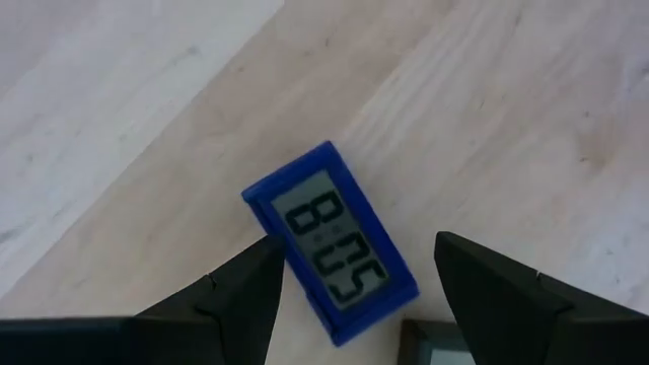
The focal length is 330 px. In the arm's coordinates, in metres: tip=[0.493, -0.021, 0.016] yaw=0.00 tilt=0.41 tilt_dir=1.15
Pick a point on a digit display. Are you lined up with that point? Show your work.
Digit display: pixel (332, 240)
Going straight down, the gripper lands at: (355, 242)
Offset right in the image ≈ -0.008 m
Offset up in the image ≈ 0.000 m
Image right, in the arm's axes = (cos(yaw), sin(yaw)) = (cos(0.00), sin(0.00)) = (1.000, 0.000)
Image up, in the arm's axes = (-sin(yaw), cos(yaw)) = (0.000, 1.000)
Move = offset right * image right + offset up * image up = -0.008 * (1.000, 0.000) + 0.000 * (0.000, 1.000) = (-0.008, 0.000) m
Goal = tip + move = (0.493, -0.021) + (-0.008, 0.000) = (0.485, -0.021) m
Distance to move = sqrt((-0.008)^2 + 0.000^2) = 0.008 m
Lined up (within 0.02 m)? 0.008 < 0.02, so yes
